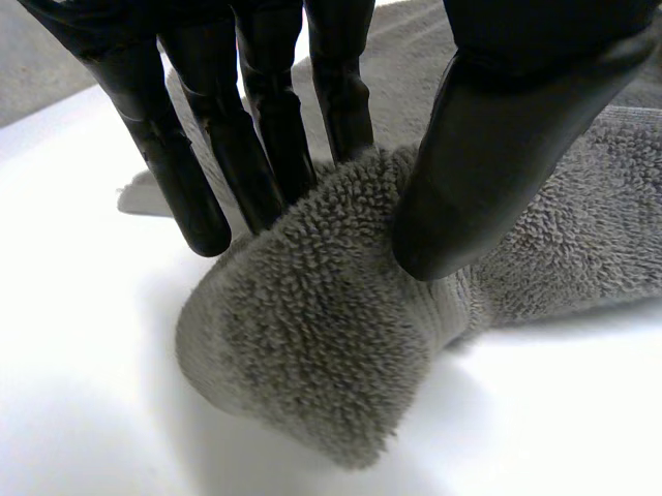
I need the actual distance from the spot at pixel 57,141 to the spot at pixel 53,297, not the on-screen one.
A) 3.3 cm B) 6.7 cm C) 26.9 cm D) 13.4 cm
C)

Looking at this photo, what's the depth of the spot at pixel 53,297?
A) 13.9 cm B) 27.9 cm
B)

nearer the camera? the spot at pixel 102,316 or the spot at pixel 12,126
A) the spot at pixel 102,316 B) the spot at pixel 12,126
A)

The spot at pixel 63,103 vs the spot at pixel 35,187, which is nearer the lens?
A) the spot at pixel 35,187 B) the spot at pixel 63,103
A)

